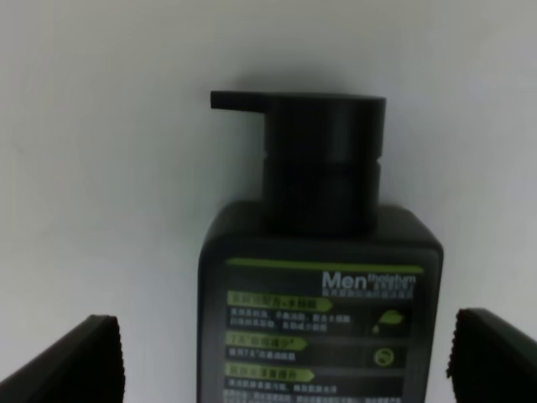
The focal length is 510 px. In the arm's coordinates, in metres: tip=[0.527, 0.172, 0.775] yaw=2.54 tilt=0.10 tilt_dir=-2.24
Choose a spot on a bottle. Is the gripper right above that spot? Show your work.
Bottle: at (319, 319)
Where the gripper would land: (285, 308)
Error right in the picture: about 0.009 m
Error up in the picture: about -0.003 m
Picture right, in the arm's axes = (cos(yaw), sin(yaw)) = (cos(2.54), sin(2.54)) = (-0.824, 0.566)
Picture up, in the arm's axes = (-sin(yaw), cos(yaw)) = (-0.566, -0.824)
Move = error right * picture right + error up * picture up = 0.009 * (-0.824, 0.566) + (-0.003) * (-0.566, -0.824) = (-0.006, 0.008) m
Goal = tip + move = (0.527, 0.172) + (-0.006, 0.008) = (0.521, 0.180) m
Length of the move = sqrt((-0.006)^2 + 0.008^2) = 0.010 m
Lined up (within 0.02 m)? 0.010 < 0.02, so yes
